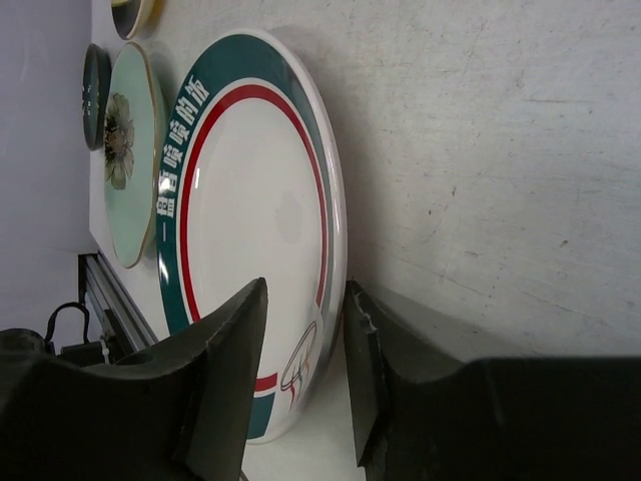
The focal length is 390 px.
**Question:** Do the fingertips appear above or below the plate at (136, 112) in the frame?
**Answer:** In the frame, the fingertips are below the plate at (136, 112).

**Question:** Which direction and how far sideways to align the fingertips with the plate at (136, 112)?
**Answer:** 6.8 in to the left, approximately.

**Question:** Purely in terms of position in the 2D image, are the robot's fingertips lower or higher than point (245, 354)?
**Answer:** In the 2D image, the robot's fingertips appear higher than point (245, 354).

